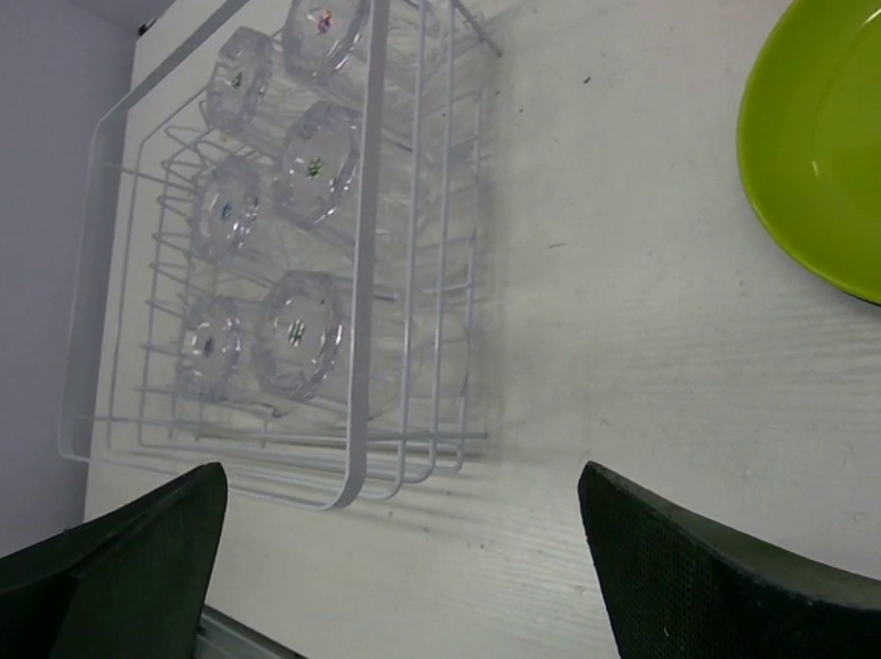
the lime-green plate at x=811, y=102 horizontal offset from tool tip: 0.160 m right
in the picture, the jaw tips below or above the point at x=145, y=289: below
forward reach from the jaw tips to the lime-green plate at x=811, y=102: 0.148 m
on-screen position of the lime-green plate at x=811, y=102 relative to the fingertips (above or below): above
